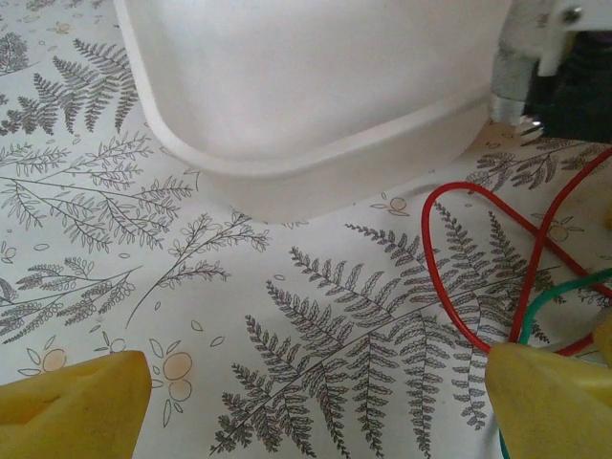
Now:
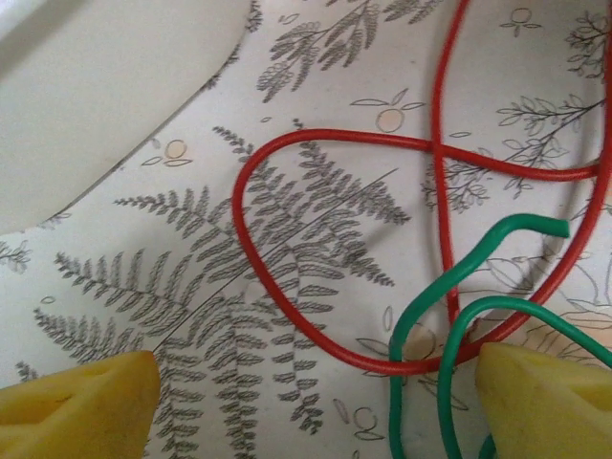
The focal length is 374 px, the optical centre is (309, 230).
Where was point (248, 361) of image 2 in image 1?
[433, 365]
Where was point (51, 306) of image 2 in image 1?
[281, 282]
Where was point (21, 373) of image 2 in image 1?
[248, 323]
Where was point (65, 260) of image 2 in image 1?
[298, 253]
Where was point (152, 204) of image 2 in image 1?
[374, 235]
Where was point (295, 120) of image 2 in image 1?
[490, 213]
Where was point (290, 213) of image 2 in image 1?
[478, 272]
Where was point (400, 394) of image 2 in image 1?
hidden
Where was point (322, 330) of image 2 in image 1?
hidden
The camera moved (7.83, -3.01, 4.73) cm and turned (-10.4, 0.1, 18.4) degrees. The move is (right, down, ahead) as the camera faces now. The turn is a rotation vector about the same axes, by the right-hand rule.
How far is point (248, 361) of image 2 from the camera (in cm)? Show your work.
Same point in image 1: (433, 365)
Lens distortion: small
Corrected for the turn = (433, 365) rotated by (10.4, -0.1, -18.4) degrees = (452, 250)
Shift in x = 452 - 248 = 204 px
Pixels from centre = 452 - 309 = 143 px
Depth = (focal length × move right - pixels from centre × move ahead) / shift = (374 × 7.83 - 143 × 4.73) / 204 = (2928.42 - 676.39) / 204 = 2252.03 / 204 = 11.0 cm
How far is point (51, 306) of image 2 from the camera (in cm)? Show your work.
Same point in image 1: (281, 282)
Lens distortion: small
Corrected for the turn = (281, 282) rotated by (10.4, -0.1, -18.4) degrees = (288, 221)
Shift in x = 288 - 51 = 237 px
Pixels from centre = 288 - 309 = -21 px
Depth = (focal length × move right - pixels from centre × move ahead) / shift = (374 × 7.83 - (-21) × 4.73) / 237 = (2928.42 - (-99.33)) / 237 = 3027.75 / 237 = 12.8 cm
